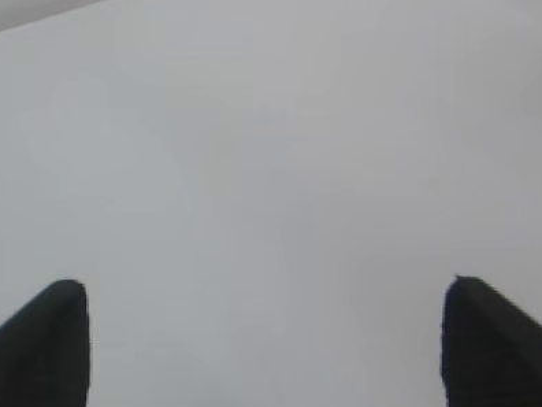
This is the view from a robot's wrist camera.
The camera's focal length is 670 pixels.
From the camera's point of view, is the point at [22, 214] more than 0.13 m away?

yes

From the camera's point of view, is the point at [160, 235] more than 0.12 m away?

yes

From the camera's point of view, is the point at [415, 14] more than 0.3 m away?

yes

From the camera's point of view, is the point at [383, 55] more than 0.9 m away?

no

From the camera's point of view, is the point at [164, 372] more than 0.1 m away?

yes

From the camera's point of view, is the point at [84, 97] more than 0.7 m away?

no

